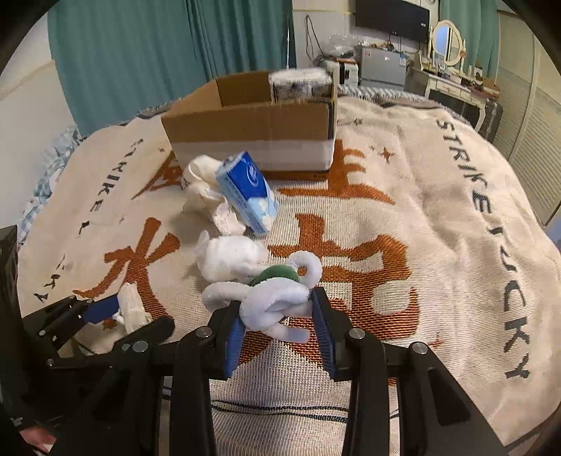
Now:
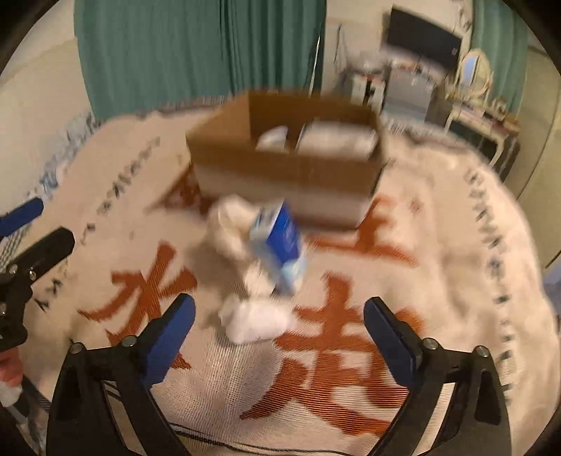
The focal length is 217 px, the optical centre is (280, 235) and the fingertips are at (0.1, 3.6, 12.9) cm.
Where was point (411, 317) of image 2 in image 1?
[391, 244]
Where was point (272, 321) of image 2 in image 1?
[242, 251]
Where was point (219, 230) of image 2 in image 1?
[191, 185]
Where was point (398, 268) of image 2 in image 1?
[372, 204]
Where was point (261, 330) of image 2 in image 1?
[232, 261]
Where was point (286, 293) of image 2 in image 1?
[257, 231]
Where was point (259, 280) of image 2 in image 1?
[228, 219]
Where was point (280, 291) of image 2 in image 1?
[252, 230]
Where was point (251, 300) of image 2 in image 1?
[222, 236]
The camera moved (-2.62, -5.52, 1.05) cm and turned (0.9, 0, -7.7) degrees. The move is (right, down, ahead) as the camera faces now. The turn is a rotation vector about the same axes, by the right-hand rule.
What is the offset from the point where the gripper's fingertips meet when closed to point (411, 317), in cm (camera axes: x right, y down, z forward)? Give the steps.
Match in image 1: (391, 244)
Lens distortion: too large to triangulate
Estimated depth: about 16.9 cm
Right of the camera: about 12.6 cm
Down from the camera: about 7.8 cm
Offset = (right, down, depth) - fingertips = (12.6, 7.8, 16.9) - (0.1, 3.6, 12.9) = (12.5, 4.2, 4.0) cm
Would the fingertips close on that exact spot? no
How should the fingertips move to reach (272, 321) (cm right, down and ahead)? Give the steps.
Match in image 1: (242, 251)
Lens distortion: small
With the camera's turn undone = (242, 251) rotated by (-0.9, 0, 7.7) degrees = (240, 249)
Parallax in y = 249 - 321 = -72 px
Pixels from centre = 249 - 235 = 14 px
Depth = (focal length * move down - pixels from centre * move ahead) / parallax = (217 * (-5.52) - 14 * 1.05) / (-72) = (-1197.84 - 14.7) / (-72) = -1212.54 / (-72) = 16.8 cm
Right of the camera: about -0.6 cm
Down from the camera: about 7.0 cm
Offset = (right, down, depth) - fingertips = (-0.6, 7.0, 16.8) - (0.1, 3.6, 12.9) = (-0.7, 3.4, 3.9) cm
Would the fingertips close on that exact spot? no
